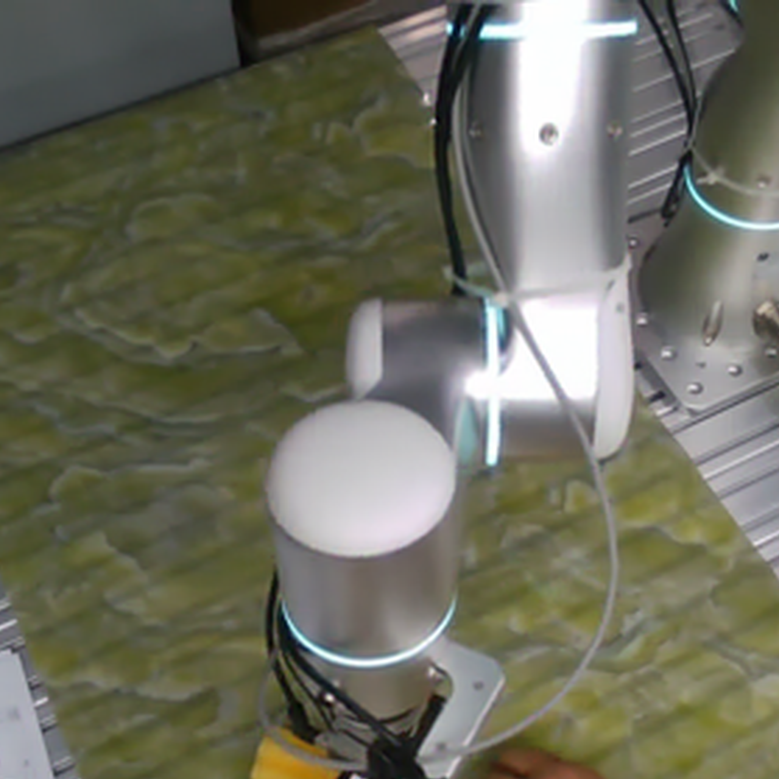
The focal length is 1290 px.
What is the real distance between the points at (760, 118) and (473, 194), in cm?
42.3
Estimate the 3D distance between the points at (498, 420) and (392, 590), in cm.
12.7
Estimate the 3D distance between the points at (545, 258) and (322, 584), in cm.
21.2
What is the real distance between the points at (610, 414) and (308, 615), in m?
0.202
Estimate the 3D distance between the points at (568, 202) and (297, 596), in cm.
25.1
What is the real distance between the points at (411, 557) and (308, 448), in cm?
7.7
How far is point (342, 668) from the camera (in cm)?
72.6
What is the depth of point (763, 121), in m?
1.020
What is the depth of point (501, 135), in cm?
66.5
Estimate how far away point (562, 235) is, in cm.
68.5
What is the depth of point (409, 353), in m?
0.695
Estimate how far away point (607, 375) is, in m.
0.714
